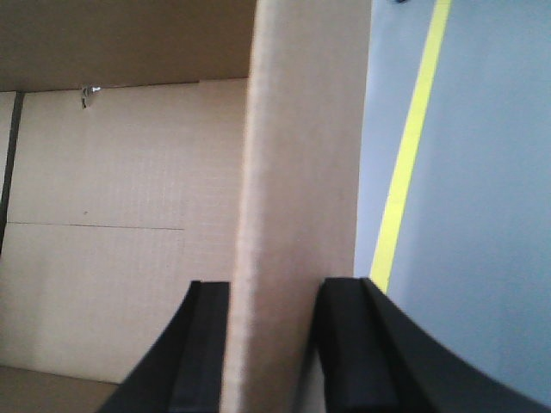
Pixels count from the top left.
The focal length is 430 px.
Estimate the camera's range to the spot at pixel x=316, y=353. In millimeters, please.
Around 104mm.
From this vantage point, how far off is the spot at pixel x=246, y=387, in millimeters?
The camera is 70mm from the spot at pixel x=246, y=387.
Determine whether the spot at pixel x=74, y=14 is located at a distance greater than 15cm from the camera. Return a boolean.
True
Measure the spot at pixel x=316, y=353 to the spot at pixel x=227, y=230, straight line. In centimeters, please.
That's roughly 24.1cm.
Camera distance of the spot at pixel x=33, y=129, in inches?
15.9in.
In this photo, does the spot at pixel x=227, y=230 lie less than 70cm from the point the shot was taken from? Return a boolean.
True
